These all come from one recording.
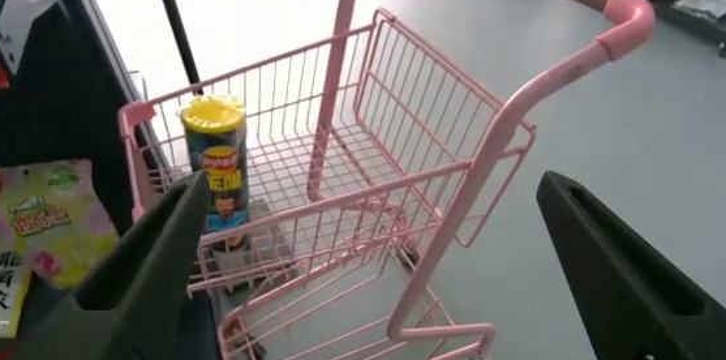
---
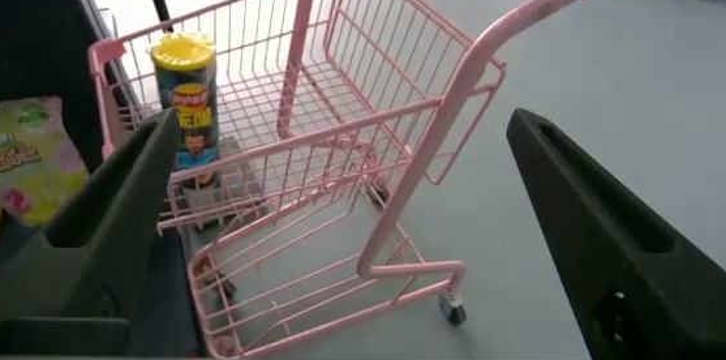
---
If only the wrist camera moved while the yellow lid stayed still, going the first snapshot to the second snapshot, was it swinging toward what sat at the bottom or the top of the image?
The bottom
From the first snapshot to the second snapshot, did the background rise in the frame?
Yes
